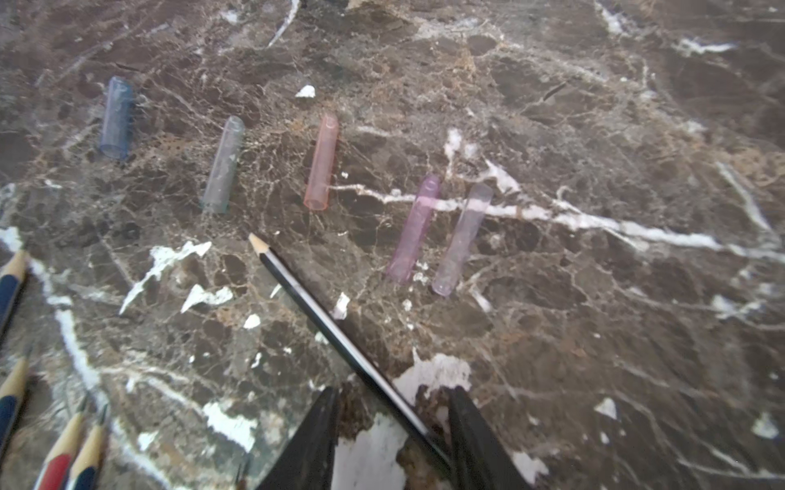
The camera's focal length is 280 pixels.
The arm's lateral step to align the jaws with the pencils @ (x=339, y=336) is 20mm to the left.
The camera is separated from the pencils @ (x=339, y=336) by 108mm.
